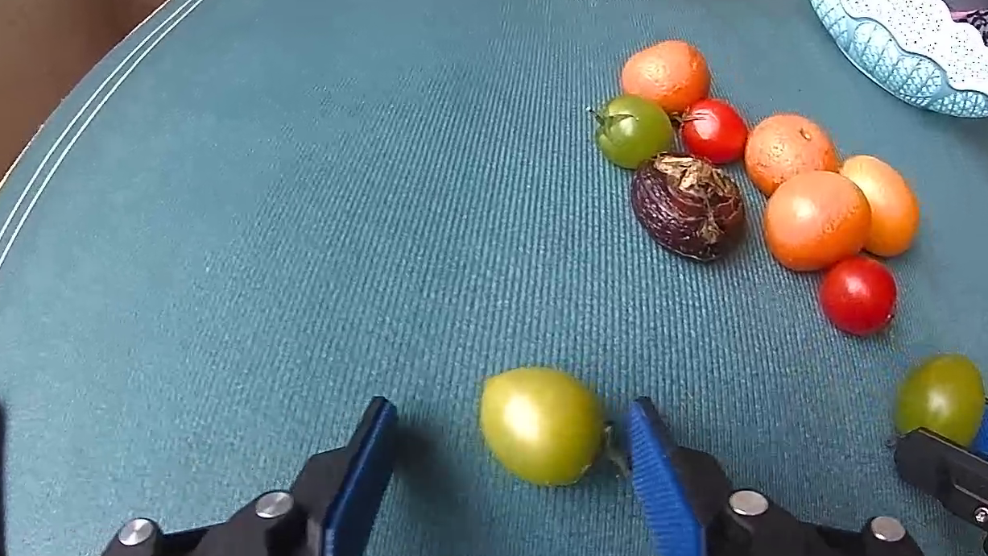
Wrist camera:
### How far are the yellow-green tomato near x=540, y=425 and the teal table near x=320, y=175 from each other?
(1) 13cm
(2) 8cm
1

### will need to grip the yellow-green tomato, how wide is it
3cm

### So how far away from us is the teal table in this picture?
(1) 8cm
(2) 18cm
(3) 12cm
2

### camera to the yellow-green tomato distance pls
(1) 1cm
(2) 5cm
(3) 11cm
(4) 2cm
3

